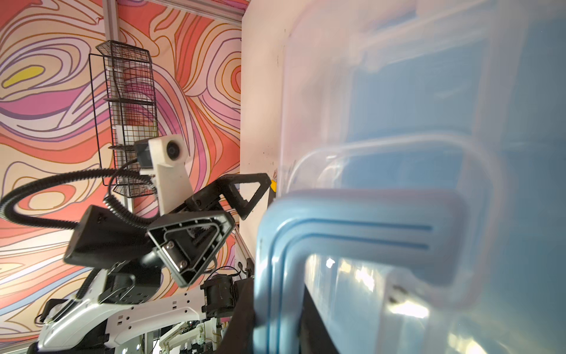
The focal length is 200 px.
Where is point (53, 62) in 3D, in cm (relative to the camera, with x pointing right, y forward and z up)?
(-61.0, 55.1, 29.9)

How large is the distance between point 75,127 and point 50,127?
0.058 metres

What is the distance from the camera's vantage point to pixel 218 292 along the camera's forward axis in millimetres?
484

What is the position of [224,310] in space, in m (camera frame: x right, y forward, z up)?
(-0.111, 0.465, -0.294)

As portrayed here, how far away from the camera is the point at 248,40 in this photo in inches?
24.03

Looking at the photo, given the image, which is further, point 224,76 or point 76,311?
point 224,76

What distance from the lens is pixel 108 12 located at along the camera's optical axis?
22.26 inches

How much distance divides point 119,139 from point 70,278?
1.517ft

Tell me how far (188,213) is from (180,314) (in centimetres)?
38.1

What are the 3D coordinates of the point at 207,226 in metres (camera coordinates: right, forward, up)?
(-0.061, 0.187, -0.044)

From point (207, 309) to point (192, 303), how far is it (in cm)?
3.6

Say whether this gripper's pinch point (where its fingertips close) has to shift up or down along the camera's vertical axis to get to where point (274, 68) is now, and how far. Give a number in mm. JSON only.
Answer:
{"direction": "up", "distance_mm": 269}

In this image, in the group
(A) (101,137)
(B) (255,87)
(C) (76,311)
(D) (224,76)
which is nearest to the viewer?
(C) (76,311)

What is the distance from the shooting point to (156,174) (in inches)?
8.58

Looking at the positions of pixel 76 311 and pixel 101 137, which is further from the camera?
pixel 101 137

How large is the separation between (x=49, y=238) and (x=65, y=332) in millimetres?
478

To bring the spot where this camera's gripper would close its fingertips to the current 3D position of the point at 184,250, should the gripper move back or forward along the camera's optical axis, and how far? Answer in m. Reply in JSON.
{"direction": "forward", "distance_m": 0.090}

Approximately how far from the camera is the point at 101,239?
8.70 inches

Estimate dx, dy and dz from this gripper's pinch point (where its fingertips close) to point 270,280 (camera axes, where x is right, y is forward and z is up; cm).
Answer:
(0.1, -3.1, 2.0)

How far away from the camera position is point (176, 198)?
0.235 m

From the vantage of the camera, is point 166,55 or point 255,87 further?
point 166,55

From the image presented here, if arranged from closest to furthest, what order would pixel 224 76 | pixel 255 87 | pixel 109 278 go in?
pixel 109 278 < pixel 255 87 < pixel 224 76

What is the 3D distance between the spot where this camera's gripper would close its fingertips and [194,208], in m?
0.167

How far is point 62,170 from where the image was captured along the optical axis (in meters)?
0.596

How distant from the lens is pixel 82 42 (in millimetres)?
568

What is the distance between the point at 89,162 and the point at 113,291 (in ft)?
1.739

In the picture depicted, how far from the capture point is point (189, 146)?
0.726 meters
